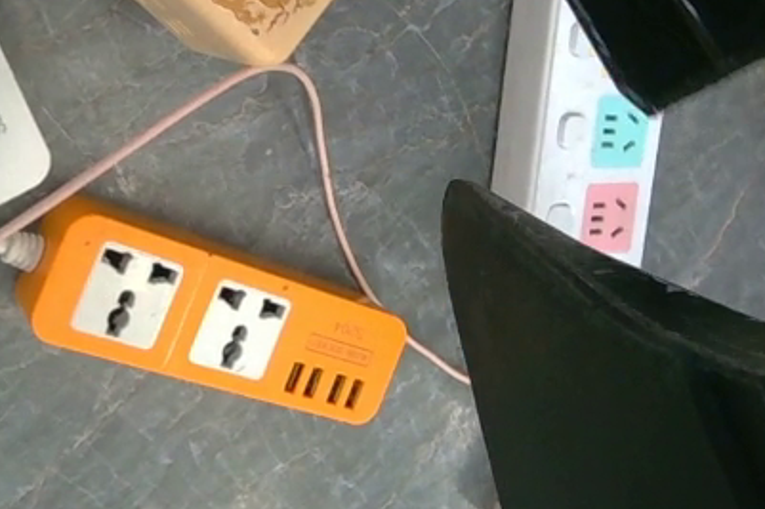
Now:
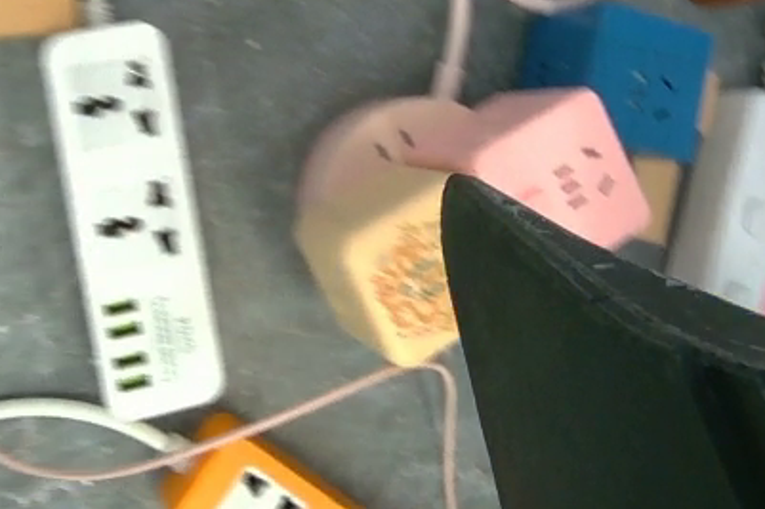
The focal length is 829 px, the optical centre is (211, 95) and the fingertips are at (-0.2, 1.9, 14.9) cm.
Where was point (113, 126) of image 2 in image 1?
out of view
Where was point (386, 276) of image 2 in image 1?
out of view
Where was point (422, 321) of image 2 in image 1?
[273, 6]
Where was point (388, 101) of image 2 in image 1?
out of view
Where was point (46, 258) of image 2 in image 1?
out of view
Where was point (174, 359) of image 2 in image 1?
out of view
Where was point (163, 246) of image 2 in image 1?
out of view
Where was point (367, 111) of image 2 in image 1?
out of view
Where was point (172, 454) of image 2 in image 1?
[16, 253]
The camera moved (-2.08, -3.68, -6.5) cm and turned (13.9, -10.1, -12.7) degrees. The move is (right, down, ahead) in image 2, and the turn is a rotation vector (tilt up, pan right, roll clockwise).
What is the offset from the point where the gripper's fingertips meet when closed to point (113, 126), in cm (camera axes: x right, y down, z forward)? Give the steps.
Same point in image 1: out of view, so can't triangulate
Depth ≈ 33.2 cm
Right of the camera = (x − centre x) × depth ÷ focal length = (113 − 211) × 33.2 ÷ 829 = -3.9 cm
Down from the camera = (y − centre y) × depth ÷ focal length = (126 − 95) × 33.2 ÷ 829 = 1.2 cm
Offset = (right, down, depth) − fingertips = (-3.9, 1.2, 33.2) − (-0.2, 1.9, 14.9) = (-3.7, -0.7, 18.3) cm
Between the fingers? no
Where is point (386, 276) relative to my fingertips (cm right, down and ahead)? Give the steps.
Same point in image 1: out of view, so can't triangulate
Depth ≈ 29.3 cm
Right of the camera = (x − centre x) × depth ÷ focal length = (386 − 211) × 29.3 ÷ 829 = 6.2 cm
Down from the camera = (y − centre y) × depth ÷ focal length = (276 − 95) × 29.3 ÷ 829 = 6.4 cm
Offset = (right, down, depth) − fingertips = (6.2, 6.4, 29.3) − (-0.2, 1.9, 14.9) = (6.4, 4.5, 14.4) cm
Between the fingers? no
